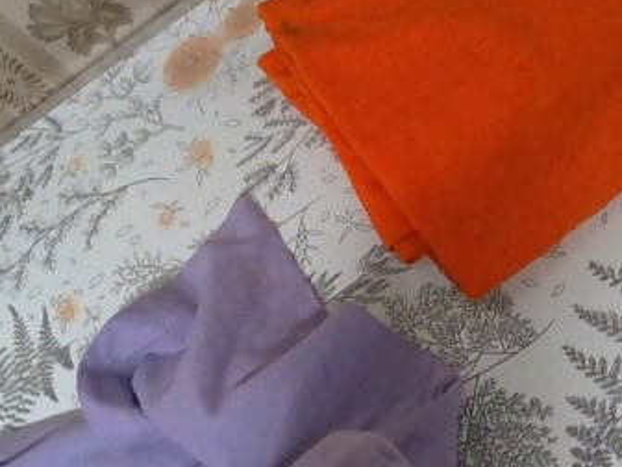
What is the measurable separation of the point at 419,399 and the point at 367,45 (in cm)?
17.7

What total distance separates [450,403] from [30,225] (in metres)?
0.294

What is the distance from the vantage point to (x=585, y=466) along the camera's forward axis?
267mm

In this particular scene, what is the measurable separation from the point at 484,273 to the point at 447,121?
0.077 meters

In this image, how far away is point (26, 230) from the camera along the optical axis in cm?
45.4

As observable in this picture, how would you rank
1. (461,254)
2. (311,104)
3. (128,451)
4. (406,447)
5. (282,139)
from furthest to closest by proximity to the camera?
1. (282,139)
2. (311,104)
3. (128,451)
4. (461,254)
5. (406,447)

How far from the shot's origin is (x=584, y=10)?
0.329 metres

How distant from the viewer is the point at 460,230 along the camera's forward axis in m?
0.307

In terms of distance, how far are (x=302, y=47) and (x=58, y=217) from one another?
7.27 inches

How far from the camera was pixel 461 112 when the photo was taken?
13.04 inches

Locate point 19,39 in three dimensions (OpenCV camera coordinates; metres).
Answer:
(-0.189, -0.125, 0.487)

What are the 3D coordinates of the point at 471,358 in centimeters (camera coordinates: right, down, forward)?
(6.9, 5.3, 30.4)

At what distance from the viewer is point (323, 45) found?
37.4 centimetres

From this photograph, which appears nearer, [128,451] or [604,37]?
[604,37]

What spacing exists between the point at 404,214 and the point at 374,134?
0.144ft

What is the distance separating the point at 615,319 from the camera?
0.285 m

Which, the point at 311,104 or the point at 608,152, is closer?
the point at 608,152

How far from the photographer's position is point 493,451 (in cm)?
28.4

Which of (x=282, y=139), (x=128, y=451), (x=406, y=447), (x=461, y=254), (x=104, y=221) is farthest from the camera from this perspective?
(x=104, y=221)

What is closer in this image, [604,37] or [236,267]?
[604,37]

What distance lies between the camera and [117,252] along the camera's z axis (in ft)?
1.361

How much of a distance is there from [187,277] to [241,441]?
0.096 m

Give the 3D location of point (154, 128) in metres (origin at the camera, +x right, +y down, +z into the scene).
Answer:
(-0.093, -0.062, 0.442)
